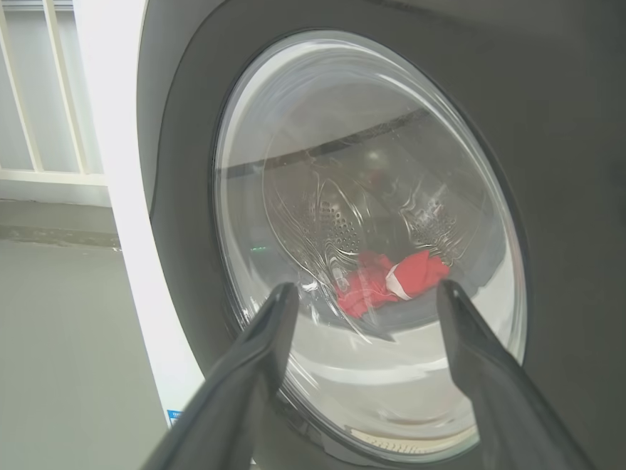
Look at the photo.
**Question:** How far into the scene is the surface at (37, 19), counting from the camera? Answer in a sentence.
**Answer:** Relative to the camera, the surface at (37, 19) sits at a depth of 116 cm.

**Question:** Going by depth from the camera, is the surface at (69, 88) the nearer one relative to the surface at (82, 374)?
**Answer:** no

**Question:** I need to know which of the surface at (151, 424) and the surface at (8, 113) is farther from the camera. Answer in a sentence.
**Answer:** Comparing how far the surface at (151, 424) and the surface at (8, 113) are from the camera, the farther is the surface at (8, 113).

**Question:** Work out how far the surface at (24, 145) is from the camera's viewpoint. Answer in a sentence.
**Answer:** The depth of the surface at (24, 145) is 133 cm.

